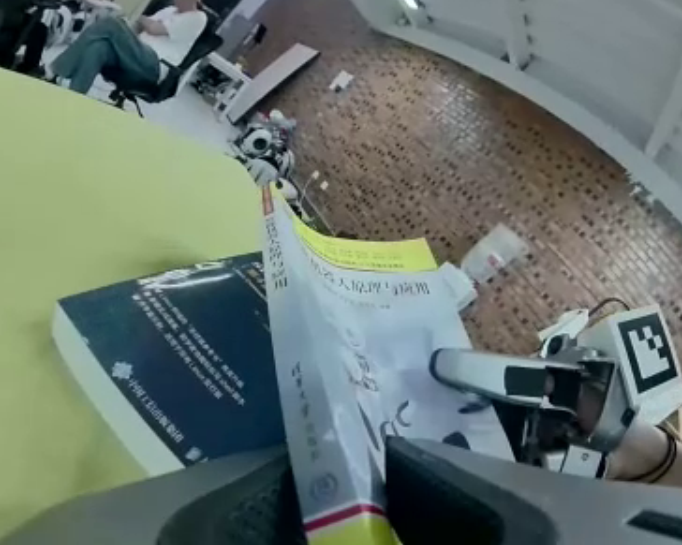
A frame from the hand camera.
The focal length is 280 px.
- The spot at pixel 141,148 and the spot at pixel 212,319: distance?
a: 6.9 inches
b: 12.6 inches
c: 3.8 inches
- b
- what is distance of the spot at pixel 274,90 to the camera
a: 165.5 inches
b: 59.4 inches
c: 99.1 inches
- a
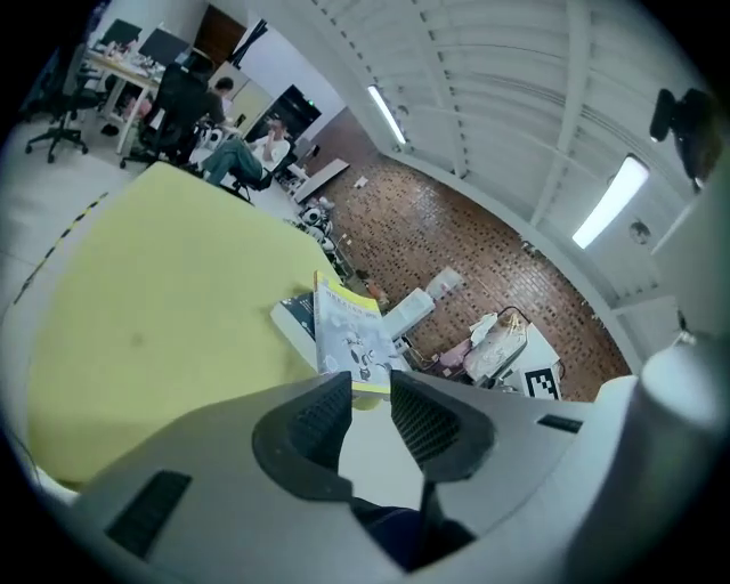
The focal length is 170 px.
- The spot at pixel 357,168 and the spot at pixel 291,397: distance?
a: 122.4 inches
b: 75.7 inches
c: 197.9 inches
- c
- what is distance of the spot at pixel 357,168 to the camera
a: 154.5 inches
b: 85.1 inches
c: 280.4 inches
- a
